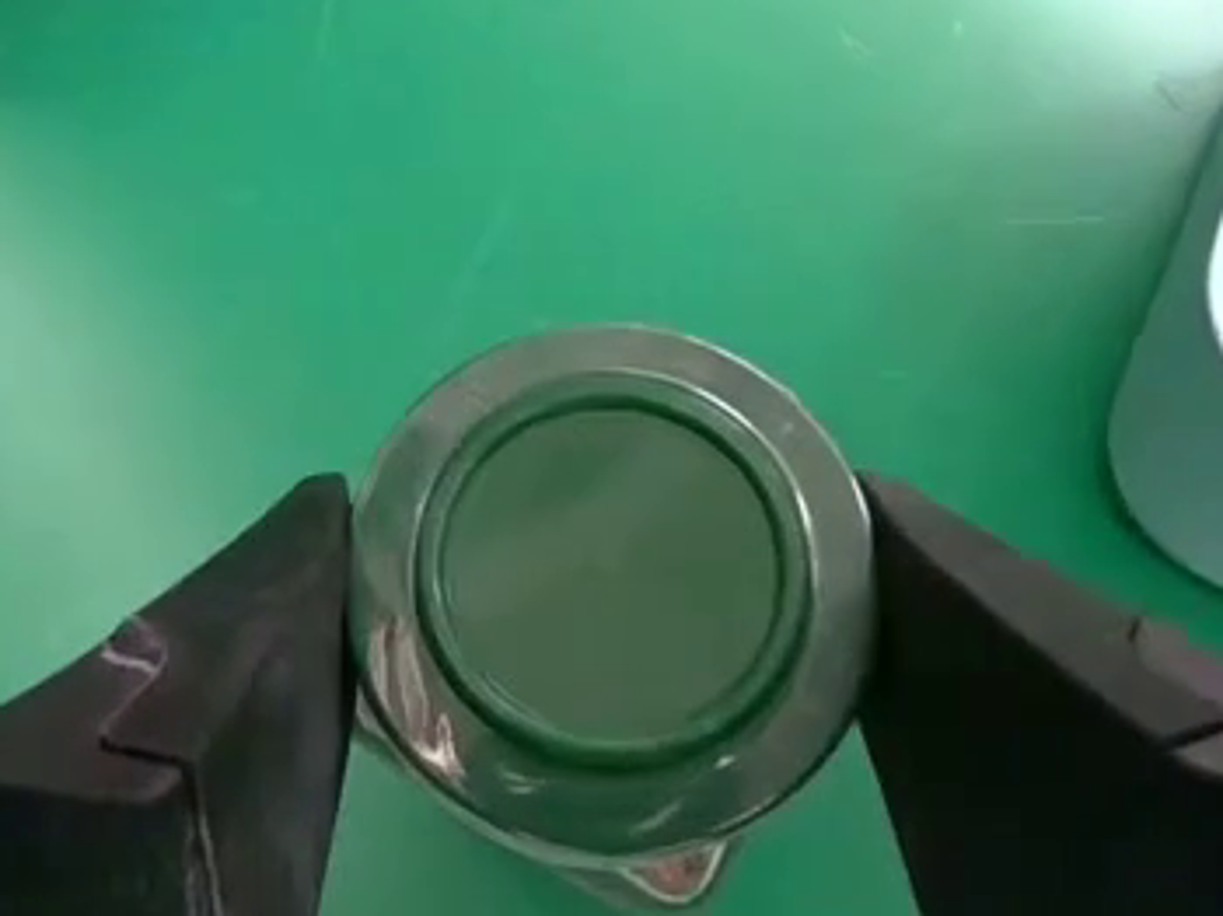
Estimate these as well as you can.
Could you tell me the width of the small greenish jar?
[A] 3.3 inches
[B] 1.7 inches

[B] 1.7 inches

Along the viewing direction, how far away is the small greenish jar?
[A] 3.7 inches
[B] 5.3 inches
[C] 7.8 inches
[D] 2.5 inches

[A] 3.7 inches

